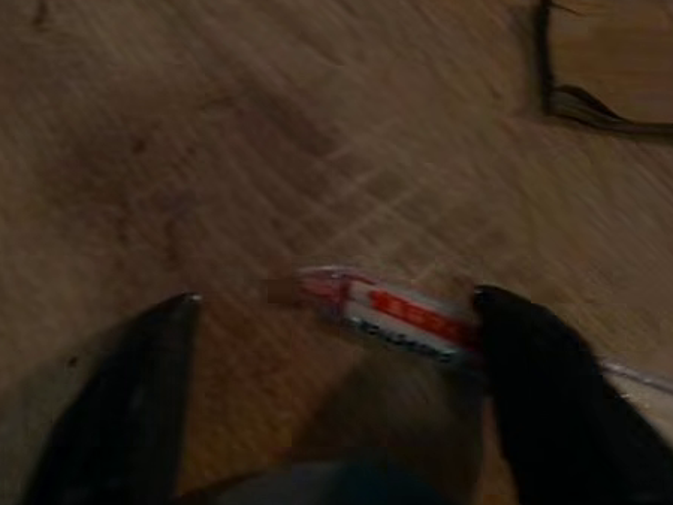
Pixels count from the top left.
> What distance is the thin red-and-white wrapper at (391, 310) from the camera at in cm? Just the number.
11.6
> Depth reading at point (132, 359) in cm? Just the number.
8.4
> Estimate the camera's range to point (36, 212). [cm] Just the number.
11.6
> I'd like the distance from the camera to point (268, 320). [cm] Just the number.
11.4
